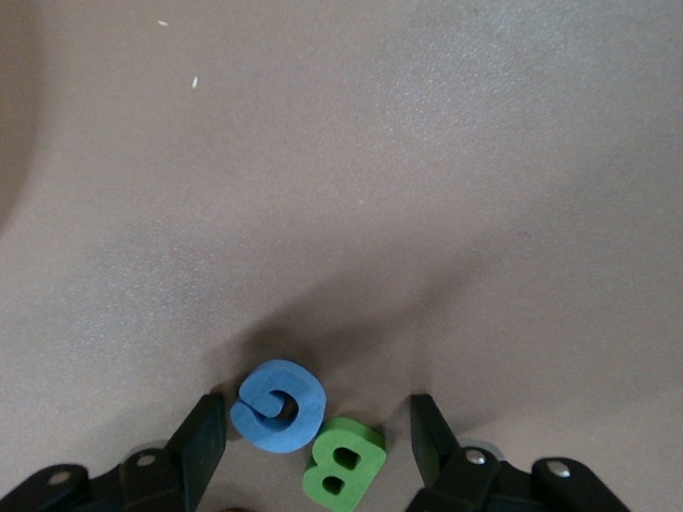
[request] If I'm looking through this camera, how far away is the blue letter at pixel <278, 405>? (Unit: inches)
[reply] 5.7 inches
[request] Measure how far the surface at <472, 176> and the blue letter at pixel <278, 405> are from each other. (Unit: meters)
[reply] 0.103 meters
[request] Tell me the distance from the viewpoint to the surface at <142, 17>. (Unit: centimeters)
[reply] 13.1 centimeters
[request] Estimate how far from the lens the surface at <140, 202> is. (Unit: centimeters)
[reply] 14.0 centimeters
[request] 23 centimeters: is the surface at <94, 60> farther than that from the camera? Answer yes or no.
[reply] no
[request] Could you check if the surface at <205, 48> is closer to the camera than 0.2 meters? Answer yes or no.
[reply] yes
